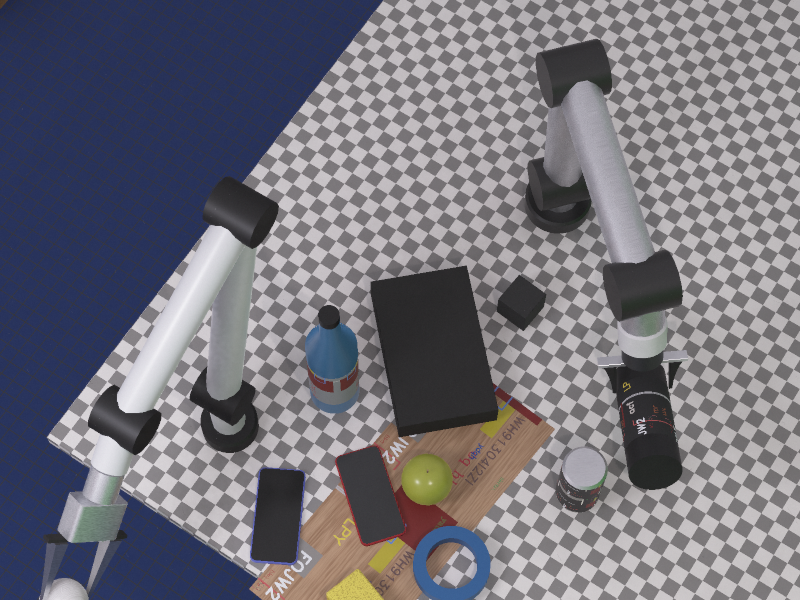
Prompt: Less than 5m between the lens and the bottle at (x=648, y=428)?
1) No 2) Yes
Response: 2

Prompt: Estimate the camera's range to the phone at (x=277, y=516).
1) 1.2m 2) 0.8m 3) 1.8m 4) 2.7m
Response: 4

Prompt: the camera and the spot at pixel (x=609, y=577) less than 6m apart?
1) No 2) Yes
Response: 2

